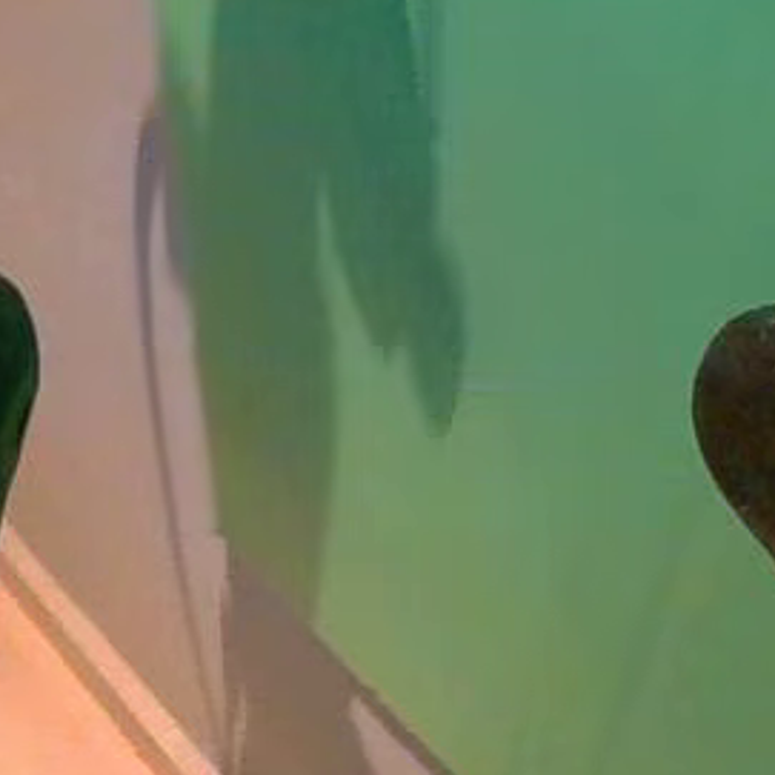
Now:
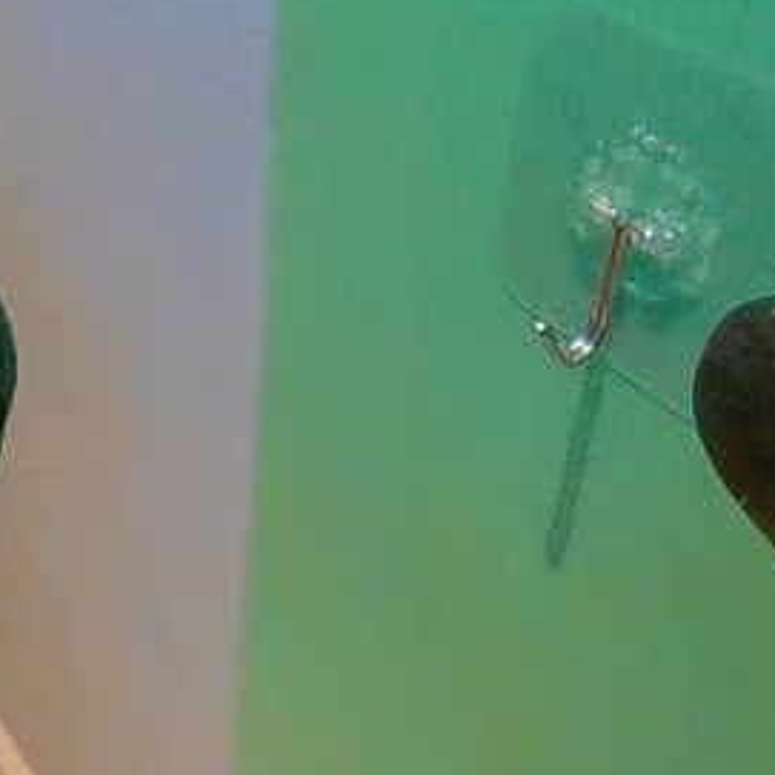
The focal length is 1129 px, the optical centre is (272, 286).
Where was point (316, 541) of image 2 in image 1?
[239, 222]
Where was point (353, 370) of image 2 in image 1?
[233, 11]
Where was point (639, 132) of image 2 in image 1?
out of view
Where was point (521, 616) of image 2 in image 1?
[415, 211]
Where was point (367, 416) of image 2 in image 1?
[254, 57]
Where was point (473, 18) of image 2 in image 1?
out of view
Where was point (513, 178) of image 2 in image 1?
out of view
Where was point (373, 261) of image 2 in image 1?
out of view
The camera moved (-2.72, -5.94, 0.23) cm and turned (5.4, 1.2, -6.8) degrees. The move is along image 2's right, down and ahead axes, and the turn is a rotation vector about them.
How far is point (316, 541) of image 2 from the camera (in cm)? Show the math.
In image 1: (239, 222)
Lens distortion: small
With the camera's turn undone = (239, 222) rotated by (-5.4, -1.2, 6.8) degrees = (217, 323)
Disparity in y = 323 − 541 = -218 px
Pixels from centre = 323 − 286 = 37 px
Depth = (focal length × move down − pixels from centre × move ahead) ÷ disparity = (1129 × (-5.94) − 37 × 0.23) ÷ (-218) = (-6706.26 − 8.51) ÷ (-218) = -6714.77 ÷ (-218) = 30.8 cm
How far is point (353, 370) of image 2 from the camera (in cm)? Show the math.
In image 1: (233, 11)
Lens distortion: small
With the camera's turn undone = (233, 11) rotated by (-5.4, -1.2, 6.8) degrees = (236, 117)
Disparity in y = 117 − 370 = -253 px
Pixels from centre = 117 − 286 = -169 px
Depth = (focal length × move down − pixels from centre × move ahead) ÷ disparity = (1129 × (-5.94) − (-169) × 0.23) ÷ (-253) = (-6706.26 − (-38.87)) ÷ (-253) = -6667.39 ÷ (-253) = 26.4 cm
